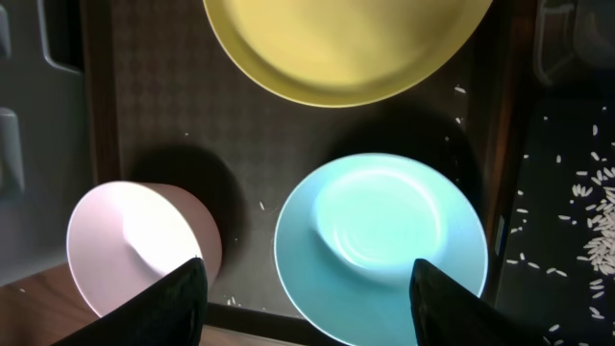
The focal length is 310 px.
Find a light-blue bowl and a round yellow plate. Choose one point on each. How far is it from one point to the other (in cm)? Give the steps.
Light-blue bowl: pixel (377, 214), depth ≈ 21.8 cm
Round yellow plate: pixel (336, 53), depth ≈ 20.9 cm
Difference across the image ≈ 11.4 cm
Depth difference = 21.8 − 20.9 = 0.9 cm
Total distance = √(difference across the image² + depth difference²) = √(11.4² + 0.9²) = 11.4 cm
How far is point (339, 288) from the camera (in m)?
0.219
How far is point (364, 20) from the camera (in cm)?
20.2
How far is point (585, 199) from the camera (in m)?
0.188
